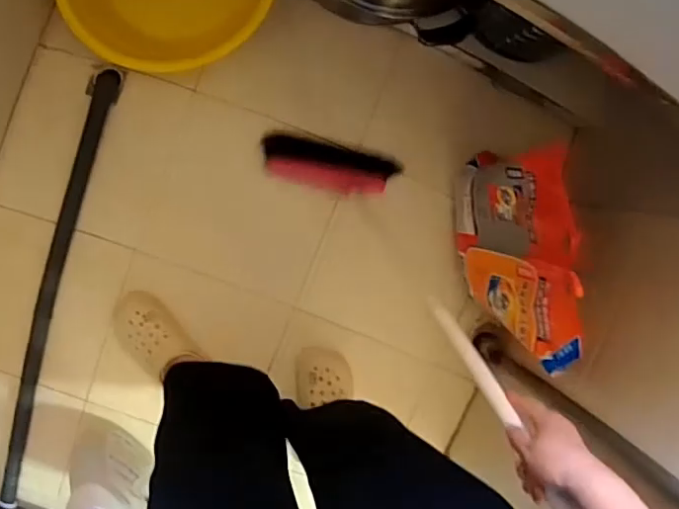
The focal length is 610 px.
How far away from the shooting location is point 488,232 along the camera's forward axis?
1.01m

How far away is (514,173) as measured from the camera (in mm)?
922

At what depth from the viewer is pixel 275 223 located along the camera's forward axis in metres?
1.07

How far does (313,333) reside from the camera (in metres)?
1.08

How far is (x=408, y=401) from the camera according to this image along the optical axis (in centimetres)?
112.2

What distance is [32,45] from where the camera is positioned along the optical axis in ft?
3.10

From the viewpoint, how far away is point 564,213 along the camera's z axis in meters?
0.79

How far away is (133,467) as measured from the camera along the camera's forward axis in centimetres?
91.9

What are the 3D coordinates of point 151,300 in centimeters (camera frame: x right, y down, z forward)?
(-32.6, 7.5, 102.3)

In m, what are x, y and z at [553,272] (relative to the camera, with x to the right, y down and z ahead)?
(0.309, 0.013, 0.844)

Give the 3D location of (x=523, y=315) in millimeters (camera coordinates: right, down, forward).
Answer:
(287, 83, 919)

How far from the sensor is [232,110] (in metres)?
1.05
